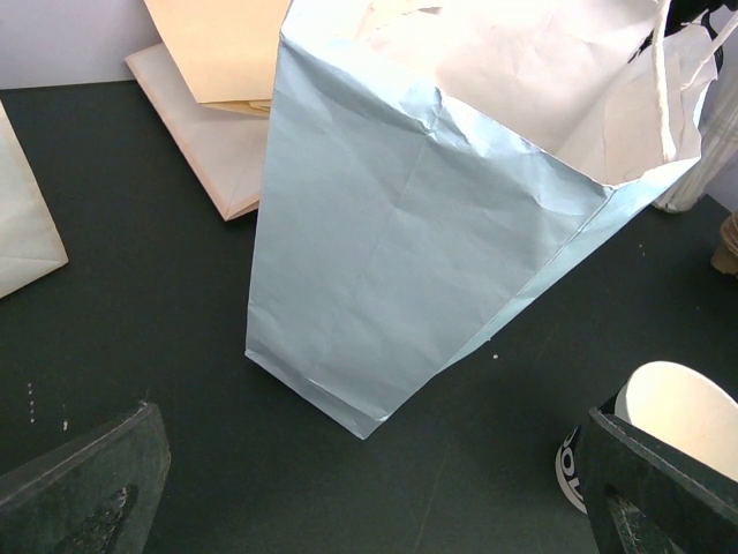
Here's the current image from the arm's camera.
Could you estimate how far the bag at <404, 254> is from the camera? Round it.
~0.18 meters
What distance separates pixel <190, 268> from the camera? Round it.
~0.39 meters
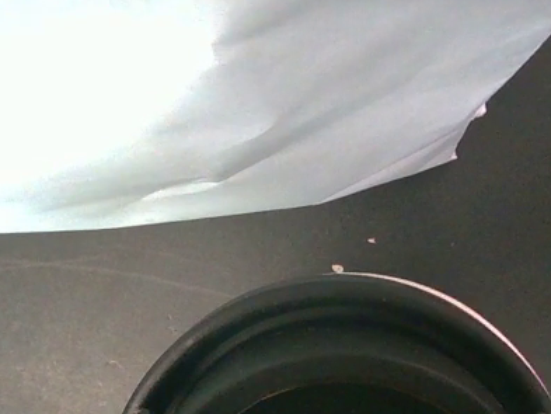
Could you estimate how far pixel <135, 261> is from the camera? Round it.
~0.23 meters
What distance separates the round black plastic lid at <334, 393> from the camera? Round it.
~0.09 meters
